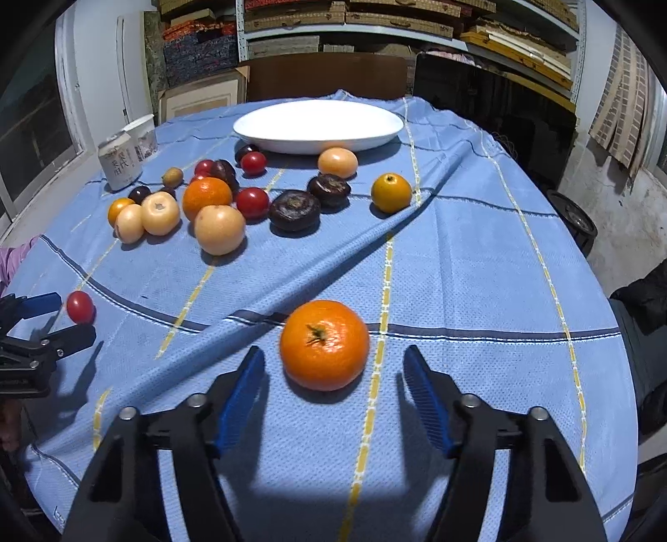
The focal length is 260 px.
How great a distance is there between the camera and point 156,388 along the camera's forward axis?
0.112m

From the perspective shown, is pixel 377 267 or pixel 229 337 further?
pixel 377 267

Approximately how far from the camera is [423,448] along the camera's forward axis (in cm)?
10.7

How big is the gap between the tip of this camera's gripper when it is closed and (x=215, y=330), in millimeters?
68

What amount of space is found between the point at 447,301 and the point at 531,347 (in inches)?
2.95

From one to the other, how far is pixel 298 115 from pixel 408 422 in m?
0.490

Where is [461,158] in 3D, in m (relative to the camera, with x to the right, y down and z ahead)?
(0.176, -0.175, 0.296)

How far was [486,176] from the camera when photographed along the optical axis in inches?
11.14

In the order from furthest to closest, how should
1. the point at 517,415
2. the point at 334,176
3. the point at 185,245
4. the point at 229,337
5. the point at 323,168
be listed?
the point at 323,168, the point at 334,176, the point at 185,245, the point at 229,337, the point at 517,415

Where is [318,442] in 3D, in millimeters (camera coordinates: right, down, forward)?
(-8, 80, 111)

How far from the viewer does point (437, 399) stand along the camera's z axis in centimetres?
7.7

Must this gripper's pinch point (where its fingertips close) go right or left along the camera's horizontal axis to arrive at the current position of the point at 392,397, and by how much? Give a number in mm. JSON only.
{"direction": "right", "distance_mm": 29}

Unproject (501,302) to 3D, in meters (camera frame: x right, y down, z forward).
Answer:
(0.125, 0.014, 0.164)

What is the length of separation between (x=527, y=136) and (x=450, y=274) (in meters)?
2.231

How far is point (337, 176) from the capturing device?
0.753ft

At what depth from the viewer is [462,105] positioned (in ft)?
6.871

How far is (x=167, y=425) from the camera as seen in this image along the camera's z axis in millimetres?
62

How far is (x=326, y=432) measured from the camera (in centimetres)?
11.5

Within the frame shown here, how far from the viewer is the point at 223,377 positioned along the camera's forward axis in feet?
0.291

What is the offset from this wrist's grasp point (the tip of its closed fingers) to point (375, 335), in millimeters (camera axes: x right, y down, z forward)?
(23, -6, 21)

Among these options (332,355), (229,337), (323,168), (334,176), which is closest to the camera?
(332,355)

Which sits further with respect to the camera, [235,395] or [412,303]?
[412,303]

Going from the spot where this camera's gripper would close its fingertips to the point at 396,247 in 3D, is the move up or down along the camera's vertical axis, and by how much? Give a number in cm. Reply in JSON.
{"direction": "up", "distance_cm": 6.6}

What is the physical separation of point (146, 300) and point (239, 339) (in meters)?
0.098

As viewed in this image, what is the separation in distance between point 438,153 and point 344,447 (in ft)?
1.253

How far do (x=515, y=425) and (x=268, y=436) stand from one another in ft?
0.368
